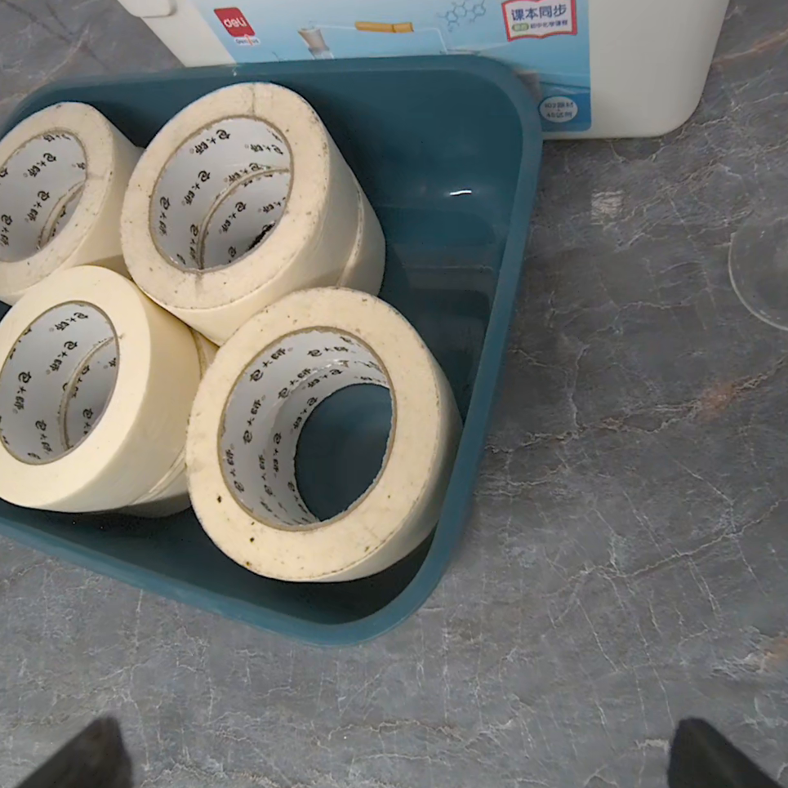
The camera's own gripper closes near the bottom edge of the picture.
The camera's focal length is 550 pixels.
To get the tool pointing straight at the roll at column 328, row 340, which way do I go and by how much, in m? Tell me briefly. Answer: Move 0.029 m to the left and 0.016 m up.
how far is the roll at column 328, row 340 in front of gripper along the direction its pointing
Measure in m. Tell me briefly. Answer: 0.171 m along the approach axis.
